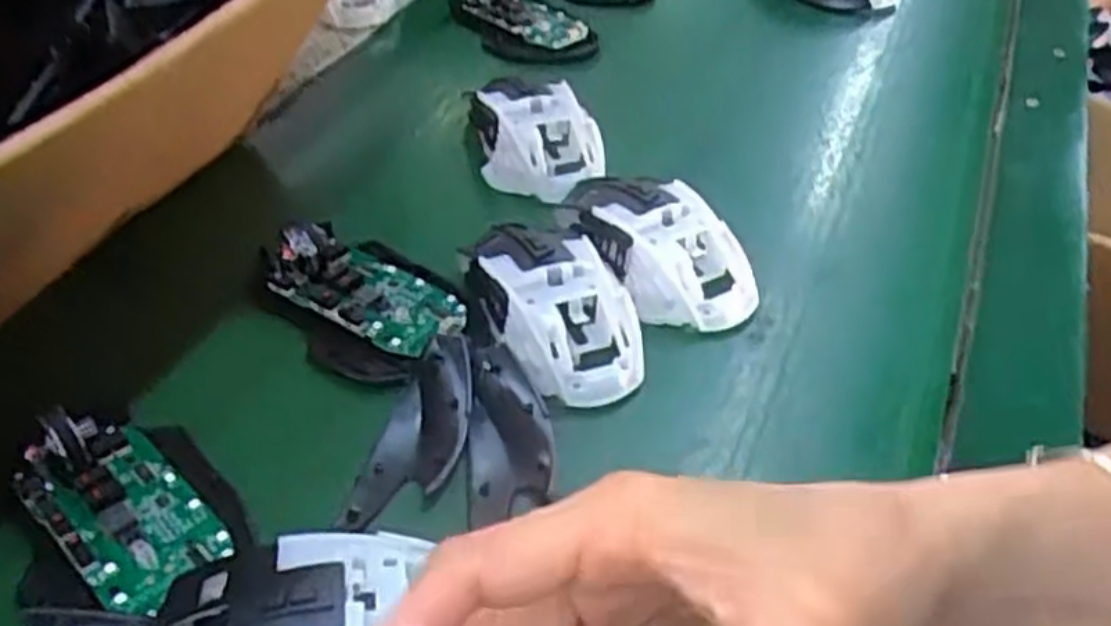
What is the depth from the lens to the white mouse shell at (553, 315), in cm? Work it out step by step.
Edges: (495, 225), (624, 399)
True span across the line of sight ≈ 9.6 cm
Span in pixels = √((624 - 495)² + (399 - 225)²) = 217 px
Focal length ≈ 990 px
Distance from the camera = focal length × true span / span in pixels = 990 × 9.6 / 217 = 43.8 cm
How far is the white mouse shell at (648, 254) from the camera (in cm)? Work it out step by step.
Edges: (616, 176), (724, 331)
True span across the line of sight ≈ 9.1 cm
Span in pixels = √((724 - 616)² + (331 - 176)²) = 189 px
Distance from the camera = focal length × true span / span in pixels = 990 × 9.1 / 189 = 47.7 cm
